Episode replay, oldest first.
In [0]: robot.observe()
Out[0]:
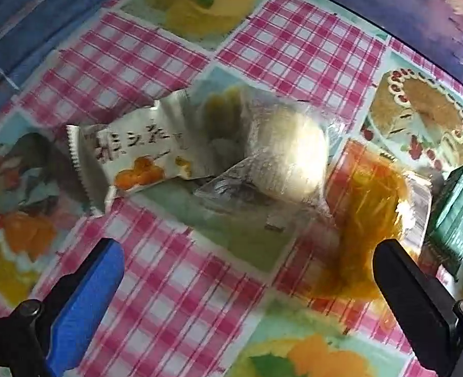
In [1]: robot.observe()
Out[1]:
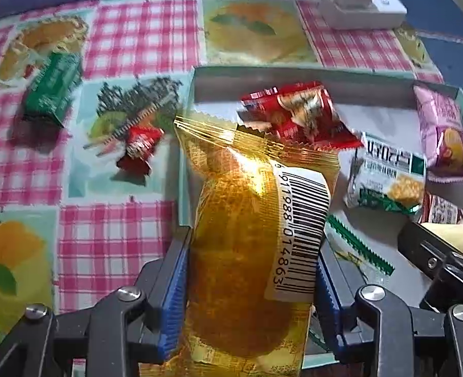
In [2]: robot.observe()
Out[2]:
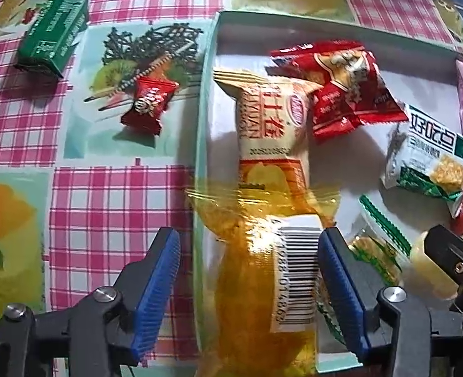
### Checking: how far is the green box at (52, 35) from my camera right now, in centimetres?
19 centimeters

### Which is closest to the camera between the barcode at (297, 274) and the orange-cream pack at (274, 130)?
The barcode

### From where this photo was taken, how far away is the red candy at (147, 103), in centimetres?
19 centimeters

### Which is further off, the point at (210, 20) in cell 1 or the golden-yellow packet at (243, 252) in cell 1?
The point at (210, 20) in cell 1

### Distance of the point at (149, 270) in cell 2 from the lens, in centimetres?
9 centimeters

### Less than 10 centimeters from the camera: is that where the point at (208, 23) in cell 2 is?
No

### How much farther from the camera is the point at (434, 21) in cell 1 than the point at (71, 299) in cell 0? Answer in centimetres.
28 centimeters

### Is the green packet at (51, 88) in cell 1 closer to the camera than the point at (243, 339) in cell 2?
No

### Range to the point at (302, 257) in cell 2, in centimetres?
12 centimeters

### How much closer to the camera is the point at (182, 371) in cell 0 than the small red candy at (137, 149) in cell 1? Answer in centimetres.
6 centimeters

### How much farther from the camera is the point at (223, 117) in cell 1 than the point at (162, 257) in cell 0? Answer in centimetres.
7 centimeters

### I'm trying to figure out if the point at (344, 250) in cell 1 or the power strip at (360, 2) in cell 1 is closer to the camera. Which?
The point at (344, 250) in cell 1

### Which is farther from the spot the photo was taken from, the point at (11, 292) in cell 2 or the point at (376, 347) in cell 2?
The point at (11, 292) in cell 2

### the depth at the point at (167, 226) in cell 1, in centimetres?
23 centimeters

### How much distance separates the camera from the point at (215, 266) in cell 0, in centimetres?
19 centimeters

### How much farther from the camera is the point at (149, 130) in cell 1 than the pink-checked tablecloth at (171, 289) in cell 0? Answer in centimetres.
6 centimeters

